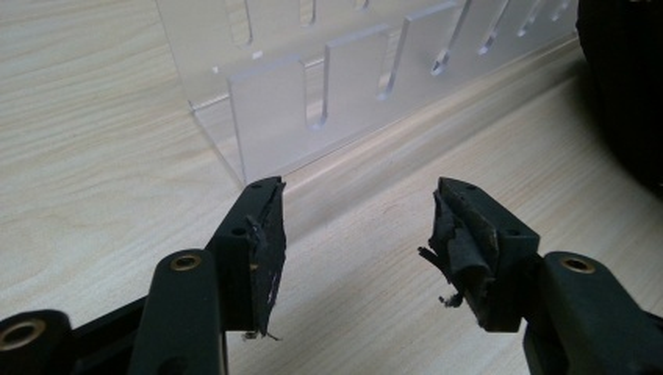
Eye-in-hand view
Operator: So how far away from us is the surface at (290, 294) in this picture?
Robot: Approx. 14.5 cm
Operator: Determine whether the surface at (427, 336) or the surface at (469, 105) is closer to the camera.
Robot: The surface at (427, 336)
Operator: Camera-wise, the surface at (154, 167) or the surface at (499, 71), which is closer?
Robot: The surface at (154, 167)
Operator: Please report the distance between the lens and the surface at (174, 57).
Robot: Approx. 16.5 cm
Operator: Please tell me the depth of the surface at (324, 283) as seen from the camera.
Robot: Approx. 14.9 cm
